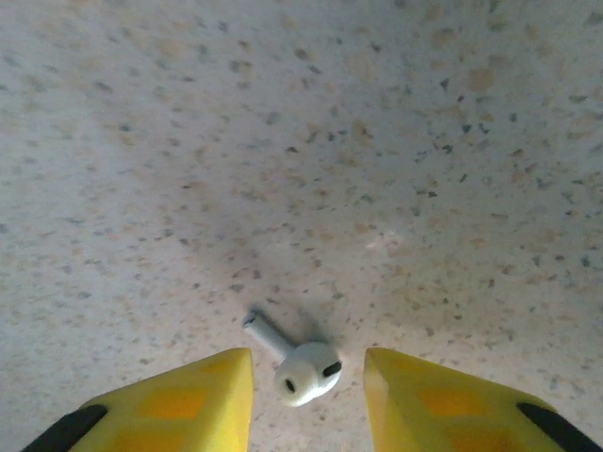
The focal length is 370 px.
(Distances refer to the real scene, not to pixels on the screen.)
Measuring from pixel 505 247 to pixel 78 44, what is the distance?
0.364 ft

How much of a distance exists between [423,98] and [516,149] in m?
0.020

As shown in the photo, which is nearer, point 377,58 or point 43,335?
point 377,58

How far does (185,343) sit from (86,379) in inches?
3.17

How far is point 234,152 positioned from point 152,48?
0.029m

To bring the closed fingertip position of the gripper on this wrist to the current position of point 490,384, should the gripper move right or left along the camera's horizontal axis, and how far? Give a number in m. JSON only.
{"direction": "right", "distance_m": 0.034}

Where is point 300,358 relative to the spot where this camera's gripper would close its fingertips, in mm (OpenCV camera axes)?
(-2, 1, 8)

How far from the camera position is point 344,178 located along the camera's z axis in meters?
0.085

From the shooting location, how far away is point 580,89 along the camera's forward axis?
0.063 meters

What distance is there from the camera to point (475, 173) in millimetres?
75

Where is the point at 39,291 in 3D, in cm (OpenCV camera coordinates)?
(-11.0, 2.6, 15.2)

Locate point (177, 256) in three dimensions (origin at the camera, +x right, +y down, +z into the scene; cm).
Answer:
(-3.9, 0.8, 11.5)

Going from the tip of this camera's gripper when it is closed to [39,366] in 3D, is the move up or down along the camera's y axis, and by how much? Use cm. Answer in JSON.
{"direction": "down", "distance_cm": 3.6}

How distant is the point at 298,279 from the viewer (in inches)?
4.10

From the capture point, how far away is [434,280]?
0.091 m

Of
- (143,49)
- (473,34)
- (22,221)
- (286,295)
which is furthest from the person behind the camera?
(22,221)

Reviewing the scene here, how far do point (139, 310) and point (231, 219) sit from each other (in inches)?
2.46

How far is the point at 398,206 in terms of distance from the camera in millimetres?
84

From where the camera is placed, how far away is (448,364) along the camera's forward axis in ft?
0.337

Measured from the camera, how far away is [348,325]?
0.107 metres

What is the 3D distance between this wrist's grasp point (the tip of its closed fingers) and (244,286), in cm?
3.2

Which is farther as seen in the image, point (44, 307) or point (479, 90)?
point (44, 307)

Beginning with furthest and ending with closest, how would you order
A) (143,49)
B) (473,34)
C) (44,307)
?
(44,307) → (143,49) → (473,34)

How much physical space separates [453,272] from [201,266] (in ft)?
0.237

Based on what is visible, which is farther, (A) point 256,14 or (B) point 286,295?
(B) point 286,295

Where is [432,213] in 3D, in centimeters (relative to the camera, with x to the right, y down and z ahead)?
(2.9, -0.4, 8.2)

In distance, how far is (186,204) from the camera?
0.339ft
